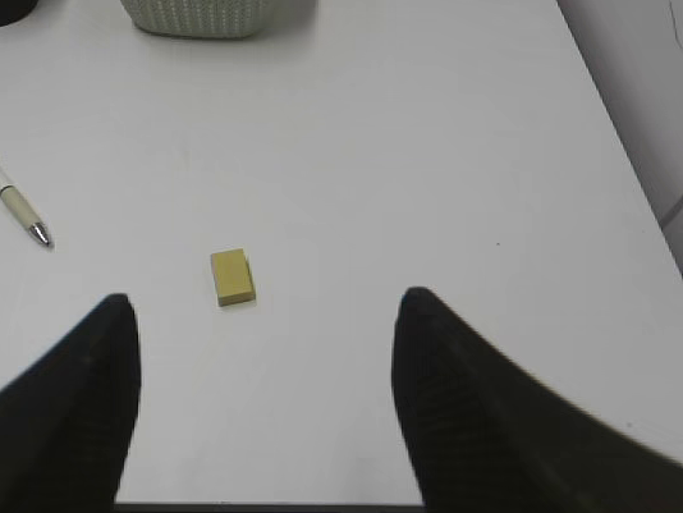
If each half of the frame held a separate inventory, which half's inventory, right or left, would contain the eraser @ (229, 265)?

Left.

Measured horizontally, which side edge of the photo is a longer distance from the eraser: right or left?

Right.

